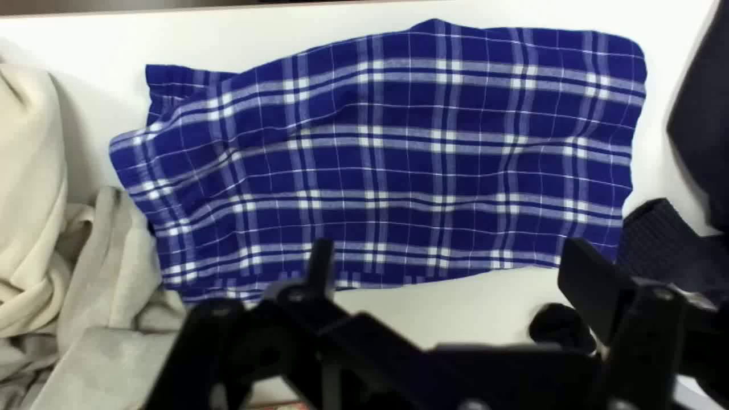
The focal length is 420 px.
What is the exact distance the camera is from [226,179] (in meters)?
0.429

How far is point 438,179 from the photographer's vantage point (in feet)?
1.416

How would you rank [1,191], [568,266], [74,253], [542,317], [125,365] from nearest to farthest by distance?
[568,266], [1,191], [125,365], [74,253], [542,317]

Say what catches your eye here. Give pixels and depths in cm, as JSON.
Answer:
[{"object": "checked garment", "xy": [398, 153], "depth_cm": 42.7}]

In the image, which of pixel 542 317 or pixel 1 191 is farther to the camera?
pixel 542 317

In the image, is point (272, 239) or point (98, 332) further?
point (272, 239)

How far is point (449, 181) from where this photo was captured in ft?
1.422

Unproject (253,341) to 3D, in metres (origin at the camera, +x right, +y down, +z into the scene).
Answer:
(-0.030, 0.036, 0.110)

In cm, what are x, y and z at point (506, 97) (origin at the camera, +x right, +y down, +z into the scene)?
(13.4, -10.6, 40.4)

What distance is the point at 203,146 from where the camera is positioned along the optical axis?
0.394 meters

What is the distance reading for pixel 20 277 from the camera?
36.8 cm

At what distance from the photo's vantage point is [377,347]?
8.7 cm

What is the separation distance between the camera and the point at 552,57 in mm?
396

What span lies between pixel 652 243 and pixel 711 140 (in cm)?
12.2

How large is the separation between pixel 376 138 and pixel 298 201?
109 millimetres

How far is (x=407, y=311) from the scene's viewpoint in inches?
20.69

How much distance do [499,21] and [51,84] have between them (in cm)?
43.6

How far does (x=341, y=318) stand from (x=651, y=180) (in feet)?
1.636
